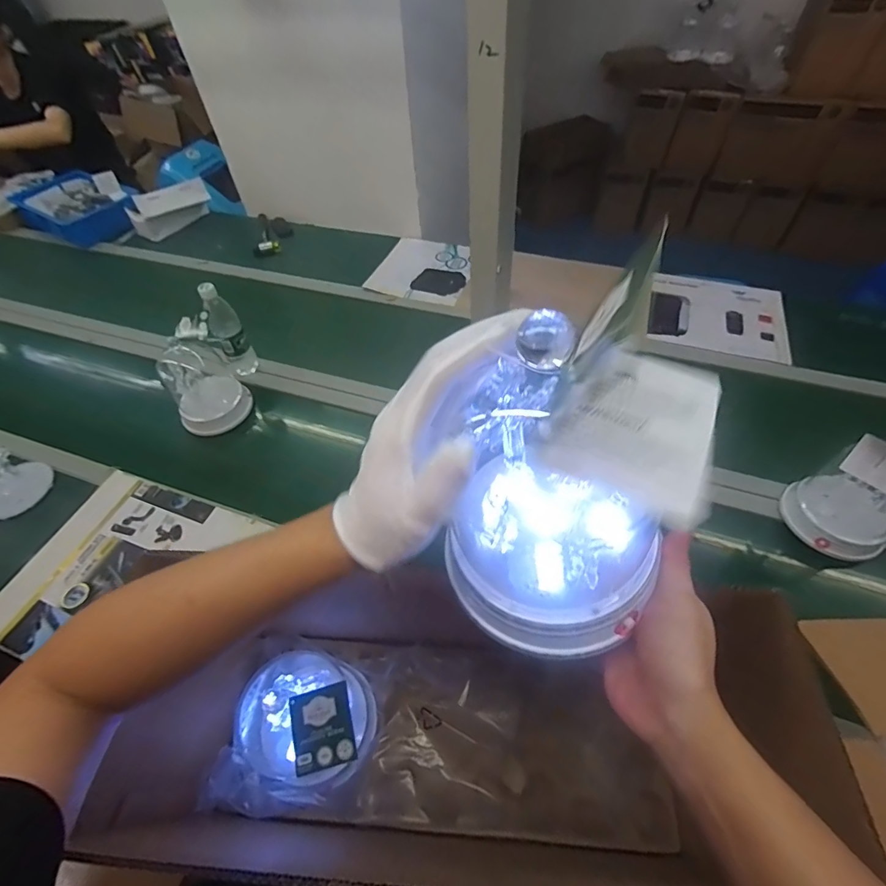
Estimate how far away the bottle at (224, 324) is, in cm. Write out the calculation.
Edges: (202, 282), (245, 376)
Physical size ≈ 23.4 cm
Size in pixels = √((245 - 202)² + (376 - 282)²) = 103 px
Focal length ≈ 450 px
Depth = focal length · physical size / size in pixels = 450 · 23.4 / 103 = 102.2 cm
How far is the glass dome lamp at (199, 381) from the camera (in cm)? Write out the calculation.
Edges: (168, 346), (235, 428)
Physical size ≈ 22.7 cm
Size in pixels = √((235 - 168)² + (428 - 346)²) = 106 px
Depth = focal length · physical size / size in pixels = 450 · 22.7 / 106 = 96.4 cm
